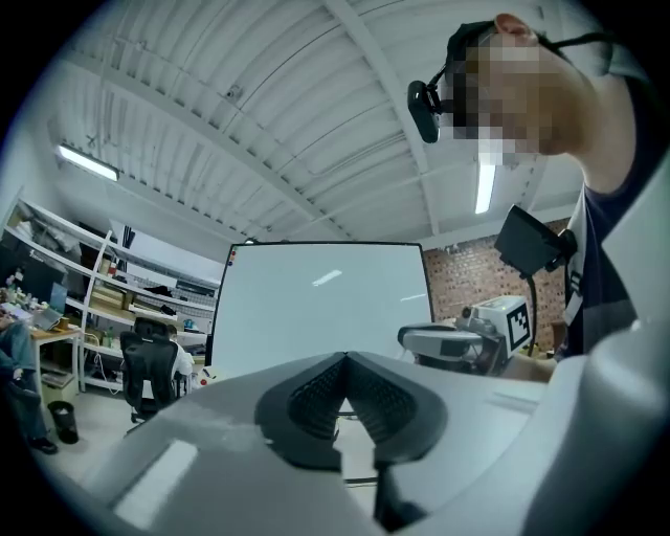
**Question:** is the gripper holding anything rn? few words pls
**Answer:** Nothing visible in its jaws

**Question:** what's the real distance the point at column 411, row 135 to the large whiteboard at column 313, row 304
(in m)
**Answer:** 1.53

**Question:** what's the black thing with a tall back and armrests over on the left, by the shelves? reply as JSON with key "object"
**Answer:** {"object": "office chair"}

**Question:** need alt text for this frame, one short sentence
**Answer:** Fisheye view from a gripper in a workshop, with a person wearing a head-mounted device leaning in on the right.

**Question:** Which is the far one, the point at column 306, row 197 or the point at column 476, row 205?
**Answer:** point at column 306, row 197

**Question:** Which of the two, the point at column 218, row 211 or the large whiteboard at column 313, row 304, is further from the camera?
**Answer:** point at column 218, row 211

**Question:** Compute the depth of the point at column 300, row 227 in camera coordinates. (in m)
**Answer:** 2.32

